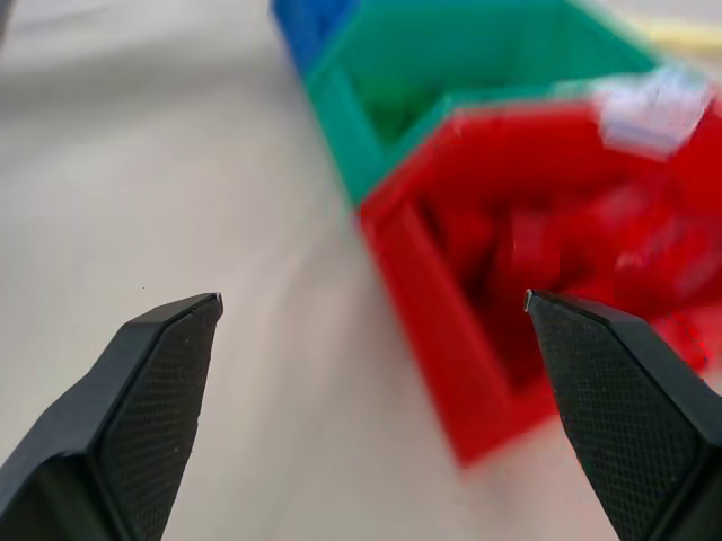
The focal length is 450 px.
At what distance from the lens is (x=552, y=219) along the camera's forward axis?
202 millimetres

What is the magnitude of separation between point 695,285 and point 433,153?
122 millimetres

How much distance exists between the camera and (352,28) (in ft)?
0.84

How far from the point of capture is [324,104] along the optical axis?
26.7 centimetres

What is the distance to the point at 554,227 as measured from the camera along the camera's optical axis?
199 mm

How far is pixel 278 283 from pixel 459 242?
95mm

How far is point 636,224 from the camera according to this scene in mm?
196

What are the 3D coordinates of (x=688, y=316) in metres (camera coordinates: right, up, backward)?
(0.118, -0.017, -0.156)

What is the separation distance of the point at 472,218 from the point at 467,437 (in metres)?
0.09

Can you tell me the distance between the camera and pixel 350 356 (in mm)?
204

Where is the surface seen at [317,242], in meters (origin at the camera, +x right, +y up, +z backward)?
(-0.021, 0.014, -0.248)

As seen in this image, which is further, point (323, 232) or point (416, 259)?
point (323, 232)

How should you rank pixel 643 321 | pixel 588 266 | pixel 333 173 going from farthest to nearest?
pixel 333 173
pixel 588 266
pixel 643 321

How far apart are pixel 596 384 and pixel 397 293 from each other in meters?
0.12

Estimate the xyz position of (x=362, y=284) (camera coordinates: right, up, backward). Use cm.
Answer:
(0.4, -0.8, -23.1)

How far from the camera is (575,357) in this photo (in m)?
0.08

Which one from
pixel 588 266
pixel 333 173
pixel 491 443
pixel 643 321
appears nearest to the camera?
pixel 643 321

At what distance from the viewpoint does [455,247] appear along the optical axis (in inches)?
7.51

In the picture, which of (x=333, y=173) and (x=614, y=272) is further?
(x=333, y=173)

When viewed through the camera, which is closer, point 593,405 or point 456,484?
point 593,405

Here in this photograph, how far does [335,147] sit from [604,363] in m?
0.21

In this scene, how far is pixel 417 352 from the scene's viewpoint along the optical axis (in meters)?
0.18

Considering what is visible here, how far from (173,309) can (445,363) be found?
0.11m
